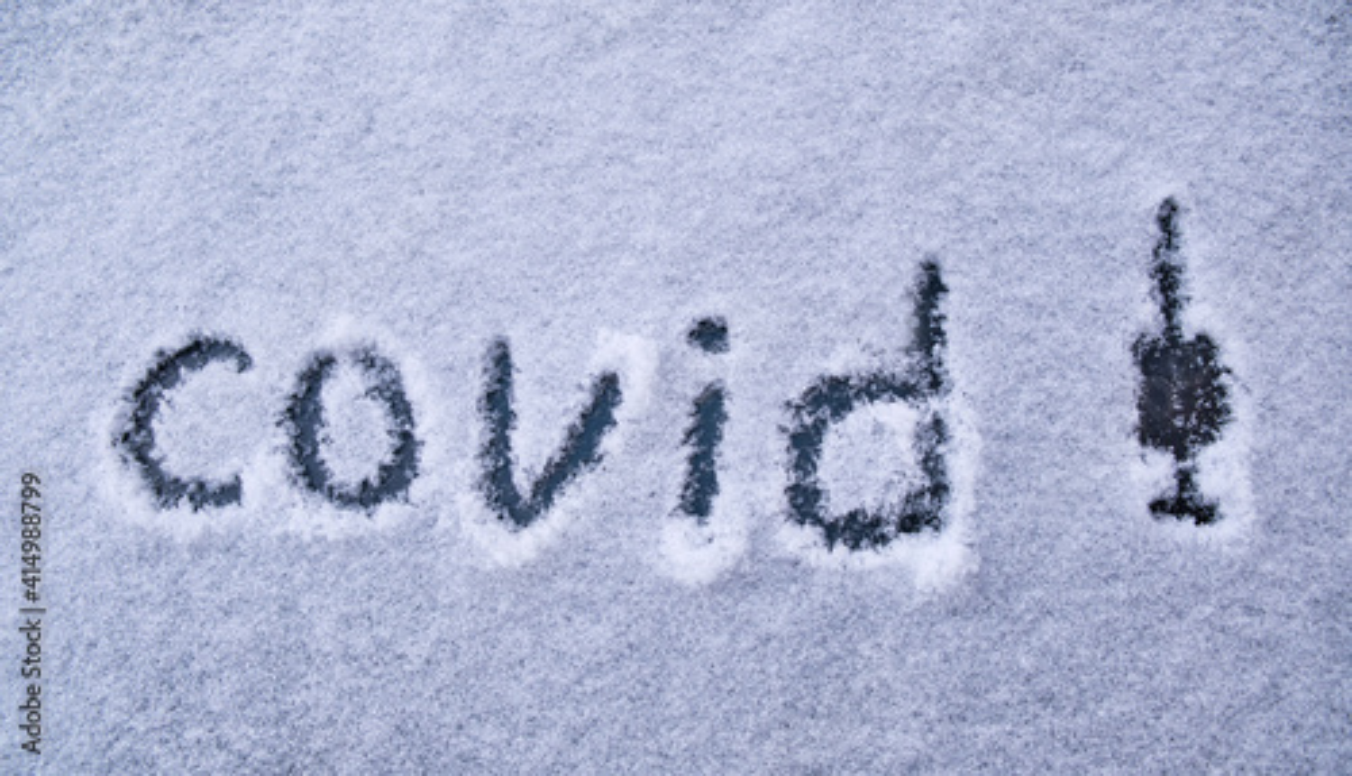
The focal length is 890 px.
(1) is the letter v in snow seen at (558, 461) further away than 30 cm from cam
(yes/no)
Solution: yes
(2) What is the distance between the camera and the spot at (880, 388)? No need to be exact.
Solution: 39 cm
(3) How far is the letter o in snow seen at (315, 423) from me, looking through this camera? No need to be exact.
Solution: 40 cm
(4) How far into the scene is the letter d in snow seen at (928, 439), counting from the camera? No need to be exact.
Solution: 38 cm
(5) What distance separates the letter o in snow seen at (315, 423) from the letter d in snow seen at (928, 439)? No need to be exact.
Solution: 27 cm
